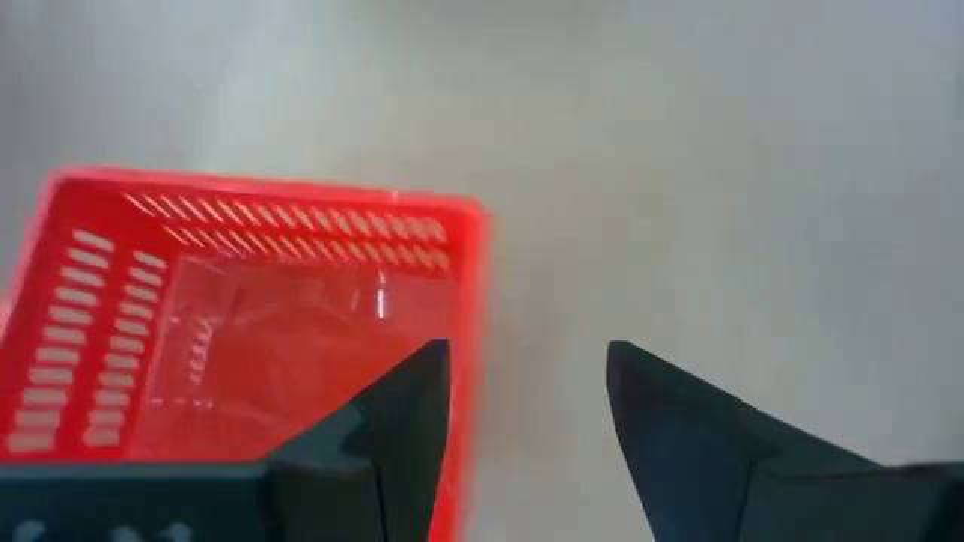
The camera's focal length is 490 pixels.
Which way is the red basket at (226, 295), left or right of the gripper jaws? Answer in a sentence.
Answer: The answer is left.
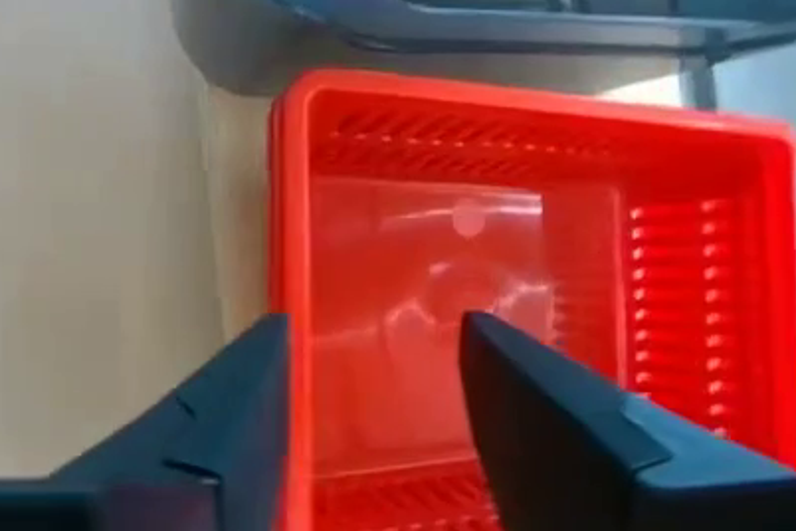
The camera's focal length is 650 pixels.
Which way is the red basket at (583, 214), left or right of the gripper jaws? Answer in a sentence.
Answer: The answer is right.
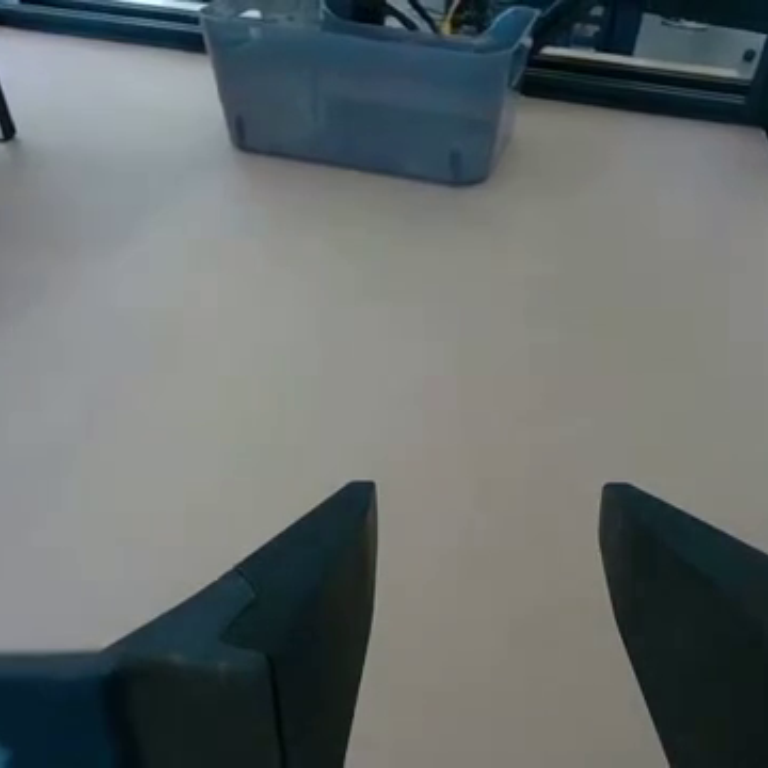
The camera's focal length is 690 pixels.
Which way is the grey basket at (382, 99), left or right of the gripper jaws? Answer in a sentence.
Answer: The answer is left.
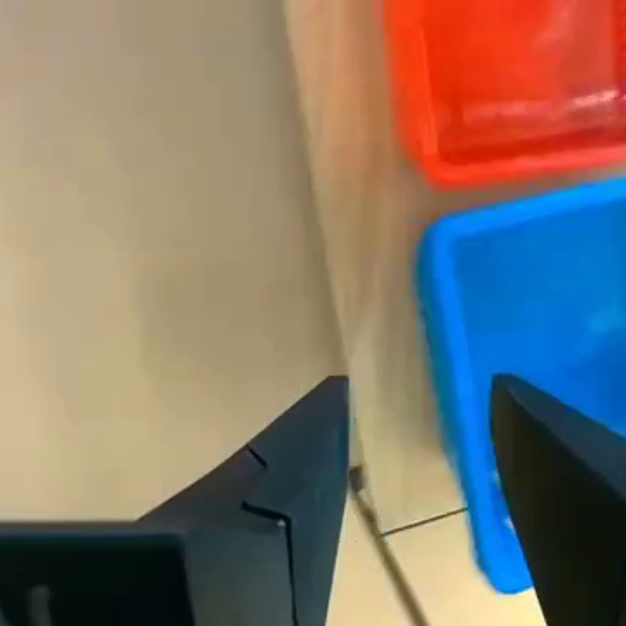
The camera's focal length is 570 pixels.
Which way is the red basket at (552, 86), left or right of the gripper jaws? Answer in a sentence.
Answer: The answer is right.
